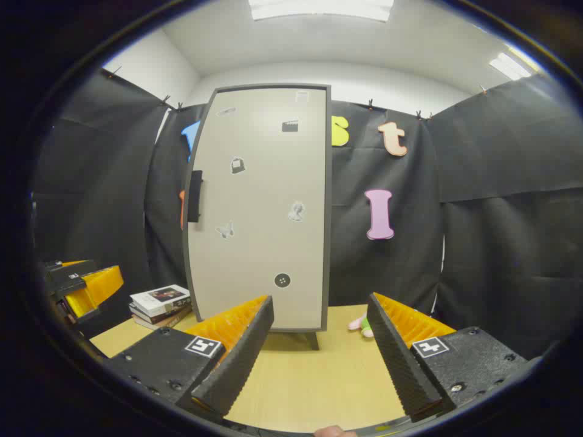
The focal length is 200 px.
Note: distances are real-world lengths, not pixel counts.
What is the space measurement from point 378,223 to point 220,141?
101.9 cm

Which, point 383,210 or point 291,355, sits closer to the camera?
point 291,355

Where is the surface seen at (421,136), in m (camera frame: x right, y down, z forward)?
(0.994, -0.754, 1.173)

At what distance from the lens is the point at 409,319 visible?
0.298 ft

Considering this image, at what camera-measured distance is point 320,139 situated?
47.8 cm

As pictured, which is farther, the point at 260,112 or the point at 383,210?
the point at 383,210

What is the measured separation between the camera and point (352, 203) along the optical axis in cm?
116.4

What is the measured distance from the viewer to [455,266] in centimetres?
93.7

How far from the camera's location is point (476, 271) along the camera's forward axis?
0.75m

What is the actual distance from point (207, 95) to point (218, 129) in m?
1.25

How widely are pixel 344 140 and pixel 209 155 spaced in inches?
40.28

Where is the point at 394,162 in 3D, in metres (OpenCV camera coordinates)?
(0.710, -0.454, 1.189)

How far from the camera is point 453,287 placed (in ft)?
2.98

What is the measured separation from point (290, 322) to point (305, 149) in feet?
1.72

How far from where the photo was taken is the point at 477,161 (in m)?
0.74

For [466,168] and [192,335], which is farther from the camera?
[466,168]

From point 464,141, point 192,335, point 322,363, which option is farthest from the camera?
point 464,141

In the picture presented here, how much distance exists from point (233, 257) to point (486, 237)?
1.28 meters

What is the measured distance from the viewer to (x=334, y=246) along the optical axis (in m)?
1.13

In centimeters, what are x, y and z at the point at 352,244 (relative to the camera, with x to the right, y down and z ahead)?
(36.7, 17.8, 113.2)

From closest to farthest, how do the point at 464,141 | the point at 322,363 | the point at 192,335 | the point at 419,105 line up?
the point at 192,335, the point at 322,363, the point at 464,141, the point at 419,105

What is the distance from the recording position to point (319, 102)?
487 millimetres

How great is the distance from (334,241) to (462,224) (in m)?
0.88
